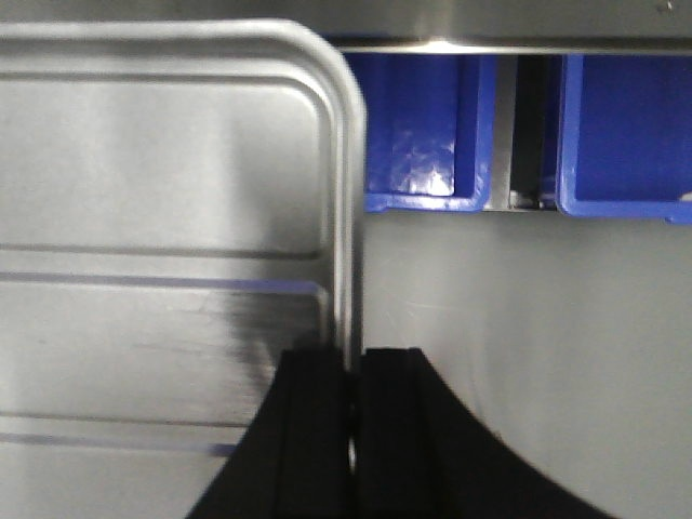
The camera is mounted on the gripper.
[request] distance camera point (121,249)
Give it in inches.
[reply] Roughly 5.3in.
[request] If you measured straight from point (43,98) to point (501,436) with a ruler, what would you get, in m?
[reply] Roughly 0.932m.
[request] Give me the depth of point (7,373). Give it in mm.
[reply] Roughly 144mm.
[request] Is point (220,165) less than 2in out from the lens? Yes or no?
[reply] No.
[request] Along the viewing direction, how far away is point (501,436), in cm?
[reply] Roughly 91.8cm.
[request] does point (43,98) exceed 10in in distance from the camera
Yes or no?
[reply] No.
